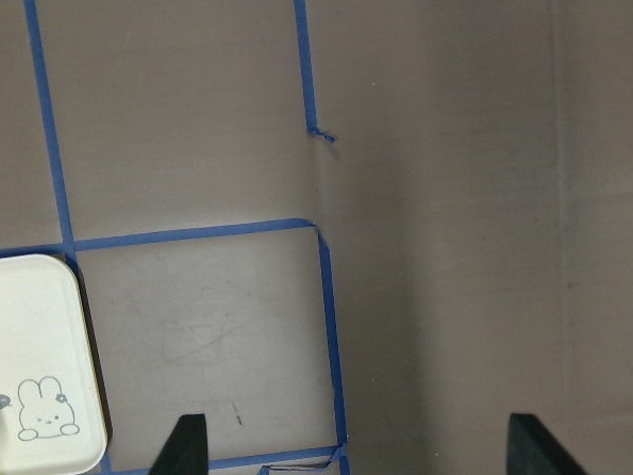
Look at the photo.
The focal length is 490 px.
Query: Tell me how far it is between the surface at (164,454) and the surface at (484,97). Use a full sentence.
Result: Going straight from the surface at (164,454) to the surface at (484,97) covers 44.6cm.
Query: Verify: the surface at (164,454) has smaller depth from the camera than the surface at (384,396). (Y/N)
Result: Y
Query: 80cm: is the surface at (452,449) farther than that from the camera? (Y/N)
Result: N
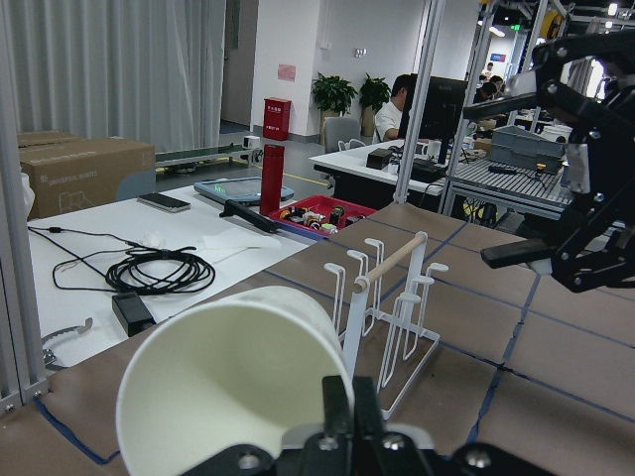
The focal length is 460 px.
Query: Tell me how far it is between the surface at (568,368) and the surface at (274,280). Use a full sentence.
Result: Going straight from the surface at (568,368) to the surface at (274,280) covers 53.8cm.
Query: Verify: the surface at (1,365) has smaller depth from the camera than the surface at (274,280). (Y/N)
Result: Y
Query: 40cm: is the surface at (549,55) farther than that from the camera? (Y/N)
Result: N
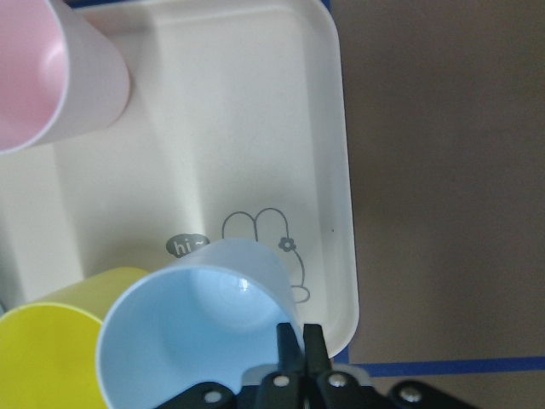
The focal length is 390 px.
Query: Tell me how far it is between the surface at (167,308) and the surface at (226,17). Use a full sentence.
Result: Going straight from the surface at (167,308) to the surface at (226,17) covers 16.2cm.
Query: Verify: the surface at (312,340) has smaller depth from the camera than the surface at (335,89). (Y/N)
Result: Y
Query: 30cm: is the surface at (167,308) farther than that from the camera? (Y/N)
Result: N
